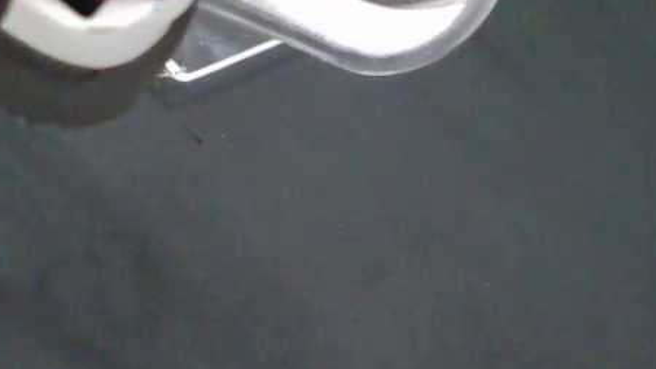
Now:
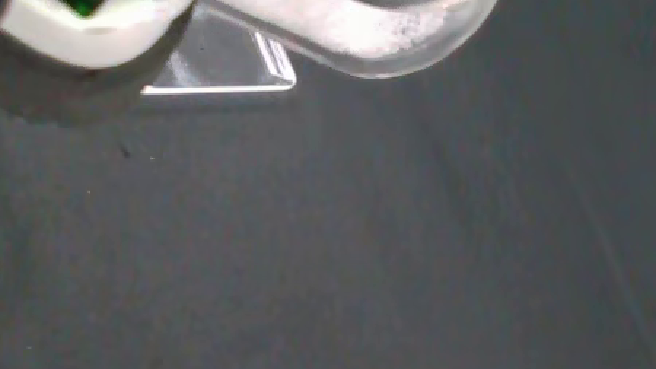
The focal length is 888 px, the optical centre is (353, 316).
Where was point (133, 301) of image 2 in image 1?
[258, 270]
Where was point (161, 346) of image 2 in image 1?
[299, 302]
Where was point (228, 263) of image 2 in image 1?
[328, 207]
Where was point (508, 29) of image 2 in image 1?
out of view
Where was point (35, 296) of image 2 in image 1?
[173, 294]
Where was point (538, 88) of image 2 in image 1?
out of view
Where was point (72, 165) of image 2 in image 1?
[157, 168]
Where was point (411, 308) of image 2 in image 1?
[513, 190]
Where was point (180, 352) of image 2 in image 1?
[317, 302]
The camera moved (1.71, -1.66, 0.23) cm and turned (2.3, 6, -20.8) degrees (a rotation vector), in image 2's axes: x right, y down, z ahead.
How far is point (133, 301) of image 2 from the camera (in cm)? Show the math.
Match in image 1: (258, 270)
Lens distortion: small
With the camera's turn undone = (258, 270) rotated by (-2.3, -6, 20.8) degrees = (181, 256)
Parallax in x = 181 - 133 = 48 px
Pixels from centre = 181 - 353 = -172 px
Depth = (focal length · move right - pixels from centre · move ahead) / parallax = (888 · 1.71 - (-172) · 0.23) / 48 = (1518.48 - (-39.56)) / 48 = 1558.04 / 48 = 32.5 cm
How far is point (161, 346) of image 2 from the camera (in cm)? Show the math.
Match in image 1: (299, 302)
Lens distortion: small
With the camera's turn undone = (299, 302) rotated by (-2.3, -6, 20.8) degrees = (209, 302)
Parallax in x = 209 - 161 = 48 px
Pixels from centre = 209 - 353 = -144 px
Depth = (focal length · move right - pixels from centre · move ahead) / parallax = (888 · 1.71 - (-144) · 0.23) / 48 = (1518.48 - (-33.12)) / 48 = 1551.6 / 48 = 32.3 cm
